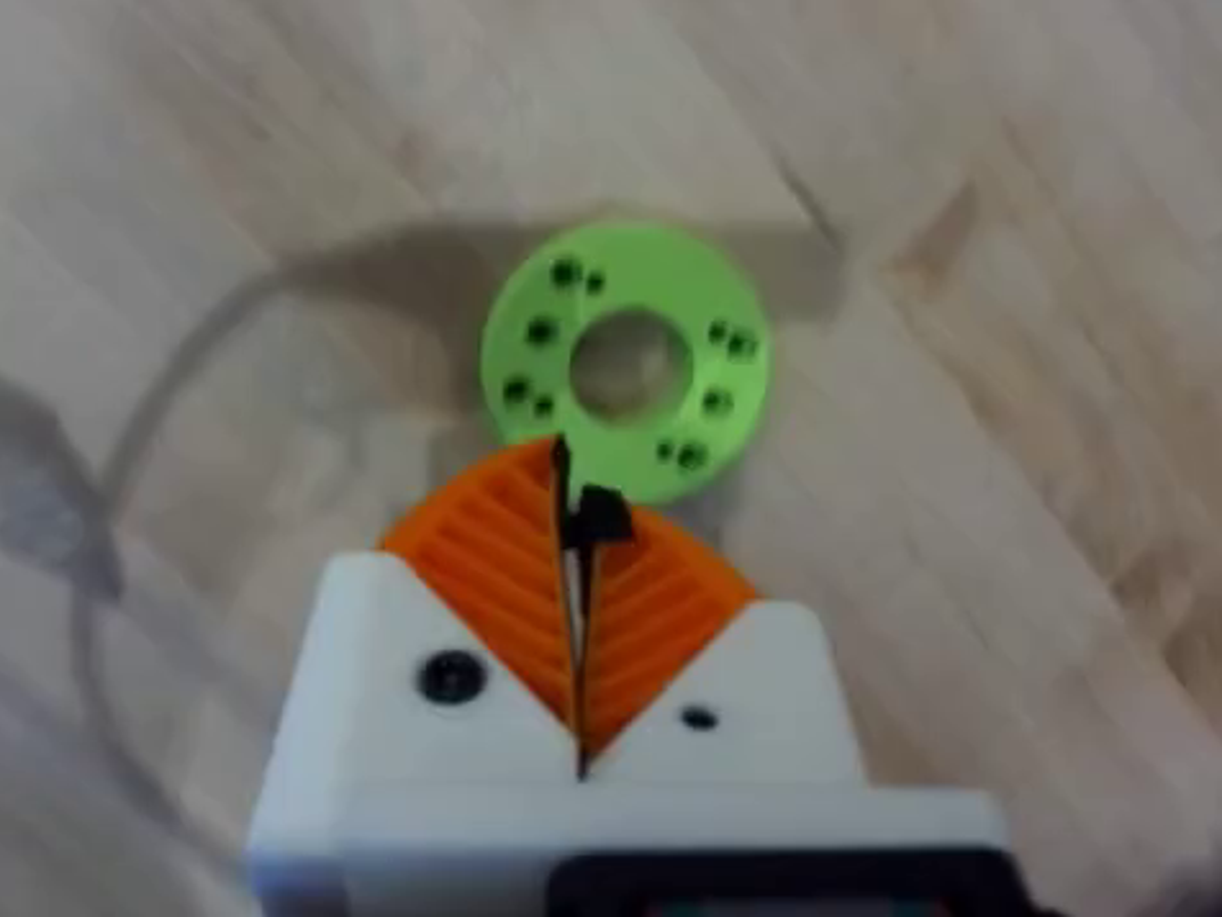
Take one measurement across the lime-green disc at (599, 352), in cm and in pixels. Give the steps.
Actual size ≈ 8.5 cm
Edge pixels: (486, 331), (766, 385)
Size in pixels = √((766 − 486)² + (385 − 331)²) = 285 px
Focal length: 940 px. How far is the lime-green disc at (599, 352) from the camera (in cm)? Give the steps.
Depth = focal length × actual size / size in pixels = 940 × 8.5 / 285 = 28.0 cm
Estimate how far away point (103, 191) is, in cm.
26.7
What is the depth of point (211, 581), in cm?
29.2
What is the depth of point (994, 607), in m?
0.330
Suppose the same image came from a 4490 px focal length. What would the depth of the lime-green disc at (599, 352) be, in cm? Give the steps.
Depth = focal length × actual size / size in pixels = 4490 × 8.5 / 285 = 133.9 cm
